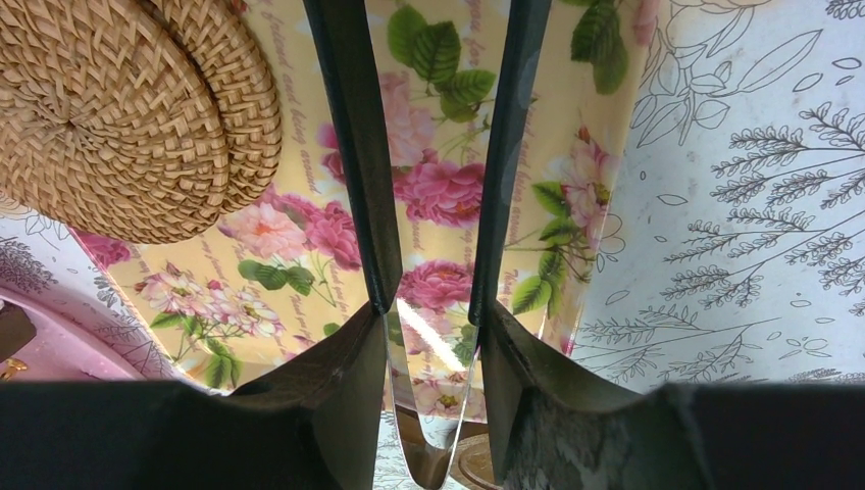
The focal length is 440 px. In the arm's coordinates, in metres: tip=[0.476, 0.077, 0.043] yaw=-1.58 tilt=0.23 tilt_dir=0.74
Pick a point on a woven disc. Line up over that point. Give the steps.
Woven disc: at (115, 147)
Where the gripper would land: (447, 243)
Gap right in the picture ≈ -0.112 m
Gap up in the picture ≈ 0.041 m
Picture right, in the arm's axes = (cos(yaw), sin(yaw)) = (cos(-1.58), sin(-1.58)) = (-0.009, -1.000)
Picture up, in the arm's axes = (-sin(yaw), cos(yaw)) = (1.000, -0.009)
Move = gap right · picture right + gap up · picture up = -0.112 · (-0.009, -1.000) + 0.041 · (1.000, -0.009) = (0.042, 0.112) m
Goal = tip + move = (0.476, 0.077) + (0.042, 0.112) = (0.518, 0.189) m
Distance to move = √(0.042² + 0.112²) = 0.120 m
Lined up before moving (within 0.02 m)? 0.120 ≥ 0.02, so no
